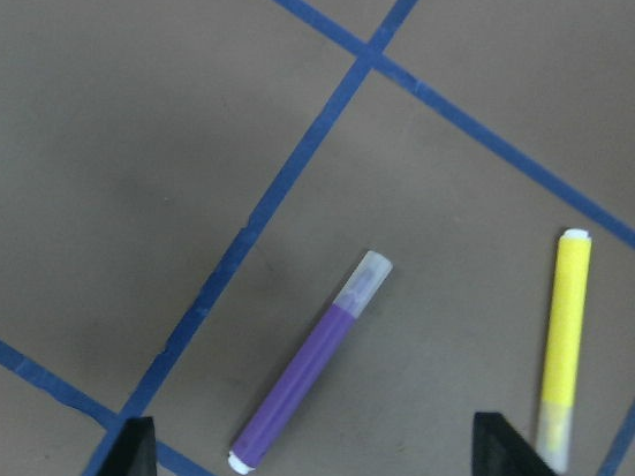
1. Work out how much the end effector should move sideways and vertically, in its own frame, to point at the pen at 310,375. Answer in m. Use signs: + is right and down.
(0.007, 0.021)
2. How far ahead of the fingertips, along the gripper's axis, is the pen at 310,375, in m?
0.096
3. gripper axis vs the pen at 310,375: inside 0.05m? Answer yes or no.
Yes.
